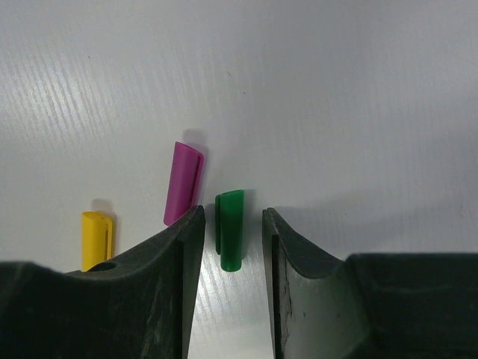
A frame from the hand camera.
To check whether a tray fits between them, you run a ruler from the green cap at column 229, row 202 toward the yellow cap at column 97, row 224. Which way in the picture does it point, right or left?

Left

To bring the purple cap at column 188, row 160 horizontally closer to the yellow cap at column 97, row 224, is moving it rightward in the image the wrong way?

Yes

